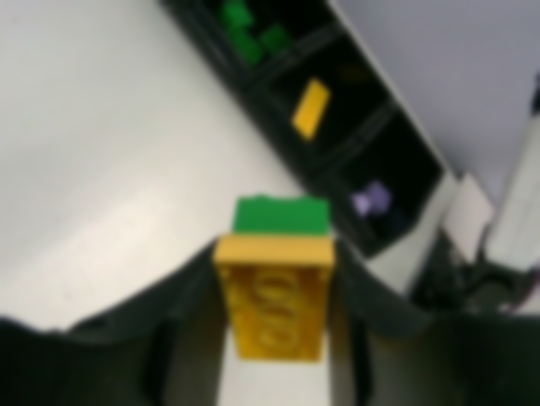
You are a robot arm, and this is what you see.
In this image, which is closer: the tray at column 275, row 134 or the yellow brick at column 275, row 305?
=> yellow brick
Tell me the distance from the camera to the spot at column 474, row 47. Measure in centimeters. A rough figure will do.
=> 64
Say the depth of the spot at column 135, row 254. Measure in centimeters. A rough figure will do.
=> 36
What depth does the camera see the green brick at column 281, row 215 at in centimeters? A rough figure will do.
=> 13
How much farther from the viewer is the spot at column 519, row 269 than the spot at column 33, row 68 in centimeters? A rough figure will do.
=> 8
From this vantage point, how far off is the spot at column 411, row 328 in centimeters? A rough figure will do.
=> 7
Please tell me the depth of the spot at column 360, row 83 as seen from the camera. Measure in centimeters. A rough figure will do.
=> 55
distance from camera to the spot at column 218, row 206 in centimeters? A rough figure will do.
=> 42
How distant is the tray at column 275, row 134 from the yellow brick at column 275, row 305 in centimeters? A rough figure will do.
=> 35
